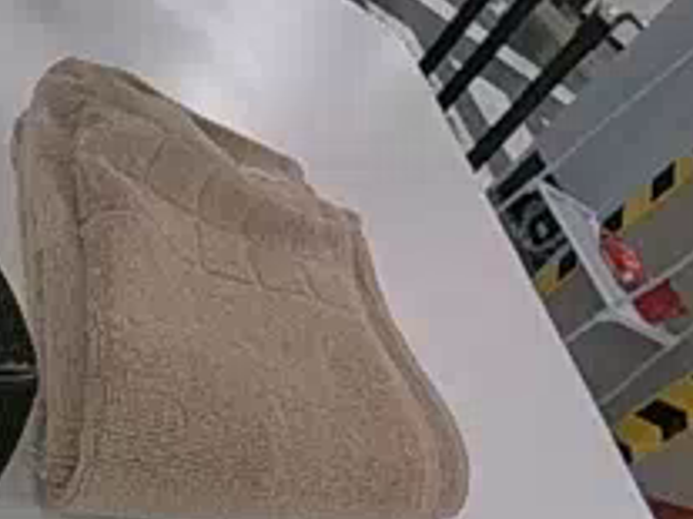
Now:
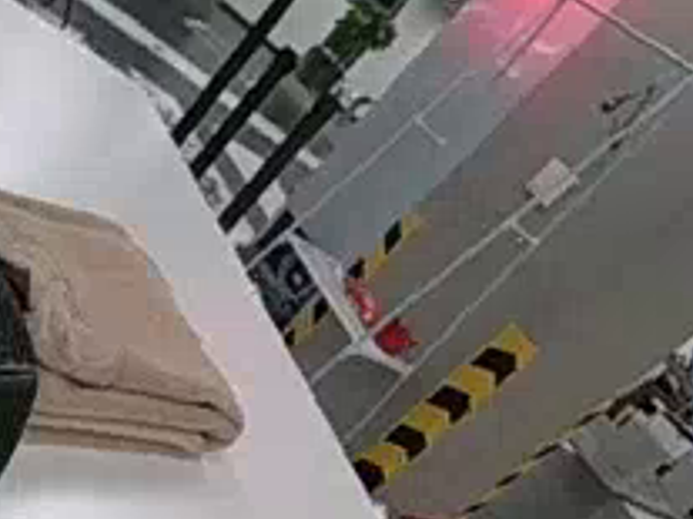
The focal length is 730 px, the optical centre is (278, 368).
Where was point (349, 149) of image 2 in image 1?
[613, 80]
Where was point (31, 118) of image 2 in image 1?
[279, 82]
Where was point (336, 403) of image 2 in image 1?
[581, 372]
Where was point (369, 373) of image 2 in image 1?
[624, 341]
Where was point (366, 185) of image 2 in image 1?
[634, 123]
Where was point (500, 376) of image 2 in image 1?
out of view
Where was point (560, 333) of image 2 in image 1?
out of view
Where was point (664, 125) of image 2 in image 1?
out of view
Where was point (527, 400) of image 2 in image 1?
out of view
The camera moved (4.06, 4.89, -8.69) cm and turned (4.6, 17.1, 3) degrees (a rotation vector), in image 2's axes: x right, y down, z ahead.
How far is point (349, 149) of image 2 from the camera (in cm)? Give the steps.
Match in image 1: (613, 80)
Lens distortion: small
With the camera's turn undone = (613, 80) rotated by (-4.6, -17.1, -3) degrees = (357, 156)
Parallax in x = 357 − 349 = 8 px, too small to triangulate
Estimated depth ≈ 288.1 cm
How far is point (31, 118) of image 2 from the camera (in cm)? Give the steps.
Match in image 1: (279, 82)
Lens distortion: small
With the camera's turn undone = (279, 82) rotated by (-4.6, -17.1, -3) degrees = (44, 142)
Parallax in y = 142 − 118 = 24 px
Pixels from centre = 142 − 368 = -226 px
Depth = (focal length × move down − pixels from centre × move ahead) ÷ parallax = (730 × 4.89 − (-226) × (-8.69)) ÷ 24 = (3569.7 − 1963.94) ÷ 24 = 1605.76 ÷ 24 = 66.9 cm
